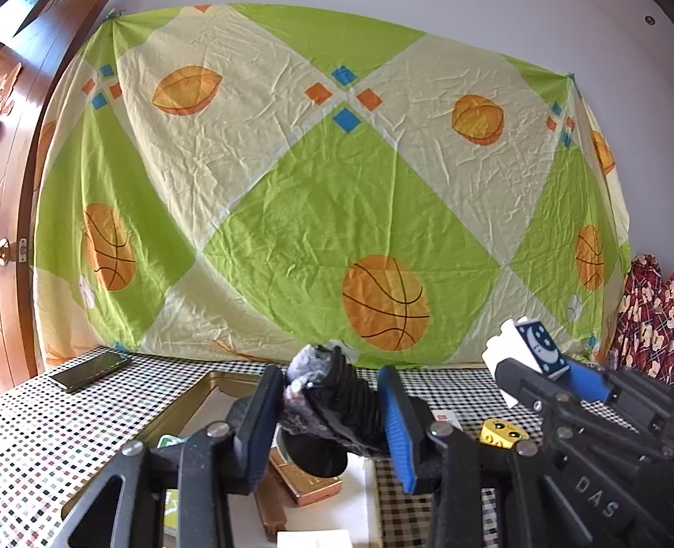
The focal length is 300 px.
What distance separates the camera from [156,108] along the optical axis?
402mm

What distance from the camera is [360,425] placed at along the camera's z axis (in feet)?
0.331

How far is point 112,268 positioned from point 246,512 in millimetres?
464

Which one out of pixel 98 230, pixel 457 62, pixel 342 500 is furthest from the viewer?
pixel 457 62

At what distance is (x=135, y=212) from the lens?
42.2 centimetres

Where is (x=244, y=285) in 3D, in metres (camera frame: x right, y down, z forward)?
(-0.149, 0.018, 0.460)

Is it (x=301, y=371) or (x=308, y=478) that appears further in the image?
(x=308, y=478)

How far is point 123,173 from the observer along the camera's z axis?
0.412 metres

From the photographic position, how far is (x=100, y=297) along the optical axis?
414 mm

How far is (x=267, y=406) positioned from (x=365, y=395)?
0.128 feet

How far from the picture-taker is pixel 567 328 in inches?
20.39

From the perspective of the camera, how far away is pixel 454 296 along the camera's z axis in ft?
1.592

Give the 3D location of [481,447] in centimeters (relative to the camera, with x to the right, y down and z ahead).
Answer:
(4.3, 5.0, 6.7)

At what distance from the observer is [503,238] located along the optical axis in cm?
49.2

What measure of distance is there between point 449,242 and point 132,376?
57.3 cm

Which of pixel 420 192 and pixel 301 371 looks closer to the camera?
pixel 301 371

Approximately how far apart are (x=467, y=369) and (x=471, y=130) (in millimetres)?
466

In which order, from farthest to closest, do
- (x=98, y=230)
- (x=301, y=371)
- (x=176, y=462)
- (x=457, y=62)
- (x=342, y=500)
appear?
(x=457, y=62) > (x=98, y=230) > (x=342, y=500) > (x=301, y=371) > (x=176, y=462)

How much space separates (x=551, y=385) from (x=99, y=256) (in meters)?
0.616

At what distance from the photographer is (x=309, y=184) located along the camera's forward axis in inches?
17.62

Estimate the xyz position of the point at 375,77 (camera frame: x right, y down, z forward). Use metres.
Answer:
(0.073, -0.366, 0.451)

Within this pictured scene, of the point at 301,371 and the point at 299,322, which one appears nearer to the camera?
the point at 301,371

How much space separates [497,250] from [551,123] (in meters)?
0.400
